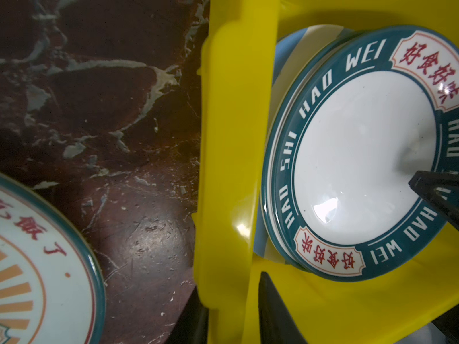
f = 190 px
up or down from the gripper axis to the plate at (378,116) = up
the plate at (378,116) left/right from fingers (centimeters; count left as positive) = -12.4
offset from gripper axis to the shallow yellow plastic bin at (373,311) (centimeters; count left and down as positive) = -11.2, 7.5
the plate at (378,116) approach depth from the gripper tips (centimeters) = 10.2
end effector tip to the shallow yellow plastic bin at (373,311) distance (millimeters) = 138
